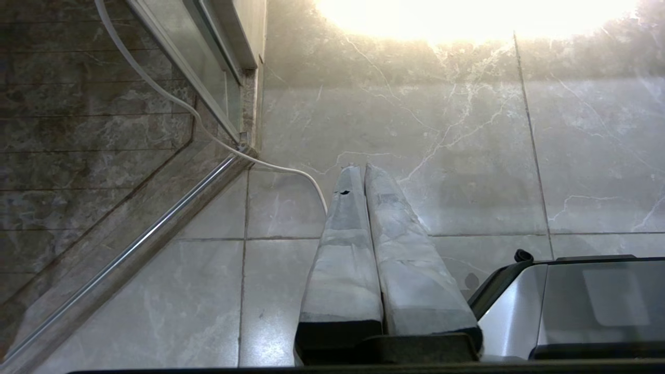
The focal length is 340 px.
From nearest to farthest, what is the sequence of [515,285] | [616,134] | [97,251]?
[515,285], [97,251], [616,134]

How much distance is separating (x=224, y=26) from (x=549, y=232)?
700 mm

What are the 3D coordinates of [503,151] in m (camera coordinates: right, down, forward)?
(0.350, -0.081, 0.679)

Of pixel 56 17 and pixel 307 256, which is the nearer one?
pixel 307 256

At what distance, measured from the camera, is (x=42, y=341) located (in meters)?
0.569

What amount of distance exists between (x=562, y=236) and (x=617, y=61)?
16.58 inches

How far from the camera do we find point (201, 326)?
0.599 metres

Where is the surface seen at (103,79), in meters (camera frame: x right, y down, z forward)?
(-0.487, -0.239, 0.713)

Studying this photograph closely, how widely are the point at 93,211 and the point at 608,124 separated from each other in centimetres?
104.6

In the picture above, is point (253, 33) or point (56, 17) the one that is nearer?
point (253, 33)

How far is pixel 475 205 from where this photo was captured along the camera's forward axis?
65.2 cm

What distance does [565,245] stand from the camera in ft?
2.067

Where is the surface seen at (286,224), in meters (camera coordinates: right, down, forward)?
(-0.087, 0.064, 0.645)

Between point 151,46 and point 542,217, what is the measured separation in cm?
85.9

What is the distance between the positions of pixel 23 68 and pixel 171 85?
1.078ft

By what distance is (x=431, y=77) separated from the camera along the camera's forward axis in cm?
72.3

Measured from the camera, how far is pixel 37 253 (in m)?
0.619

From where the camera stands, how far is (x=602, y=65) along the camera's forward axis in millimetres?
725

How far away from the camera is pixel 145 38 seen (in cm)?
70.6

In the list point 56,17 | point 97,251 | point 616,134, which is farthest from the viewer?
point 56,17

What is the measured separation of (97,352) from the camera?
1.934 feet

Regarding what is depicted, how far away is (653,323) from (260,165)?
623 mm

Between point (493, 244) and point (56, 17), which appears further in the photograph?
point (56, 17)
